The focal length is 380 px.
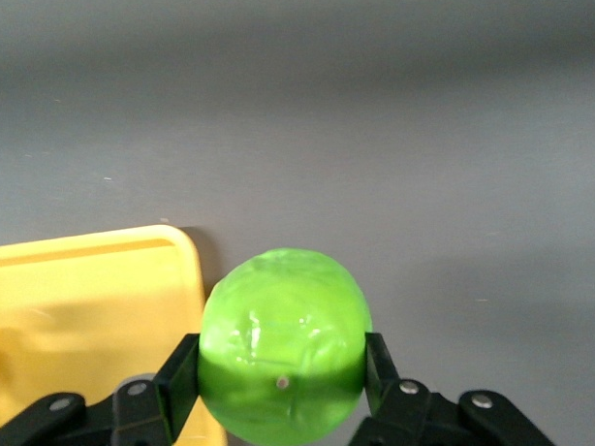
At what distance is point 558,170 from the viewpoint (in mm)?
336

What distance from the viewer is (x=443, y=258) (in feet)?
1.171

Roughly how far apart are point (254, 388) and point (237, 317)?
2.4cm

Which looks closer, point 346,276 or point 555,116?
point 346,276

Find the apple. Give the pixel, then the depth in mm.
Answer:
[284,348], 129 mm

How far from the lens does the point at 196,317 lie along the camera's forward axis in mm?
377

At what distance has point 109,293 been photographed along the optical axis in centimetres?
41.4

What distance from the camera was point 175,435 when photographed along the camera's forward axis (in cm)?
12.3

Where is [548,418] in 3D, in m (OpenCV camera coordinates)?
(0.237, 0.185, 0.351)

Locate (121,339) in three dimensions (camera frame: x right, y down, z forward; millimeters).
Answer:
(-195, 129, 414)

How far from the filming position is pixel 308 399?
12.9 centimetres

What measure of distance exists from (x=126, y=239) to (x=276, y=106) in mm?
205

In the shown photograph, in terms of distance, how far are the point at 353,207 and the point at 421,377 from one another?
0.594 feet

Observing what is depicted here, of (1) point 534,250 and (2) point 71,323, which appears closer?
(1) point 534,250

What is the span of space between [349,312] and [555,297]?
0.302m

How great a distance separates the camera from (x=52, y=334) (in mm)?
428

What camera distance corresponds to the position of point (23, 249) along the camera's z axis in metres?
0.410

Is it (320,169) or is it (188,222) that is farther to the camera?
(188,222)
